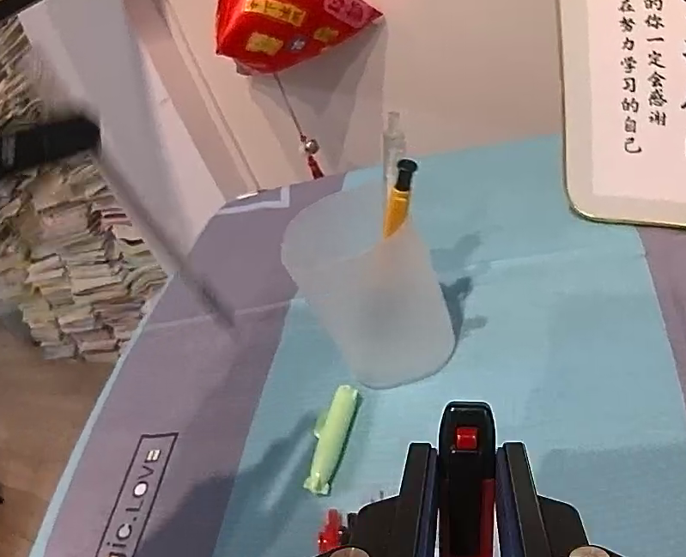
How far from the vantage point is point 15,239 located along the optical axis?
4.205ft

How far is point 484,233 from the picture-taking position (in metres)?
0.375

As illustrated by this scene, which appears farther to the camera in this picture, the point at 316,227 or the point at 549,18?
the point at 549,18

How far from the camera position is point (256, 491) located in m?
0.283

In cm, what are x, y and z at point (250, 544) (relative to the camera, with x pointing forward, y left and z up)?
(25.7, 5.6, -13.9)

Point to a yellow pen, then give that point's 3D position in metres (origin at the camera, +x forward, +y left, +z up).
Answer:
(398,201), at (0.238, -0.025, 0.035)

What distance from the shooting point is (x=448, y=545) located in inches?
4.09

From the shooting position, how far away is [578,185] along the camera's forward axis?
33.4cm

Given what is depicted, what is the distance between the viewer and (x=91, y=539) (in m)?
0.304

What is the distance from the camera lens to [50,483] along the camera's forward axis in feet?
4.029

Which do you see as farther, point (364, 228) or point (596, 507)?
point (364, 228)

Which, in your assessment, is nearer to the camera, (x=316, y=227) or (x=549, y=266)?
(x=316, y=227)

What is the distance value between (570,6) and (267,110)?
0.531 metres

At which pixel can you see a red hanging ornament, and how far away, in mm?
(284, 3), 529 mm

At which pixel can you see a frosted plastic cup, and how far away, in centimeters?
(372, 294), 25.7 centimeters

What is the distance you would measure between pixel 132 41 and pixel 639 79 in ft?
2.149

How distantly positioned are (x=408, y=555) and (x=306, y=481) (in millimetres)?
201

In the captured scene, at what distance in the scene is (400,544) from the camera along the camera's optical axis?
79 mm

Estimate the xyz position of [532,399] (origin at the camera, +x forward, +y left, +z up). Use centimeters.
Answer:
(25.4, -9.6, -6.2)

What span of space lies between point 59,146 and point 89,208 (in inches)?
41.19
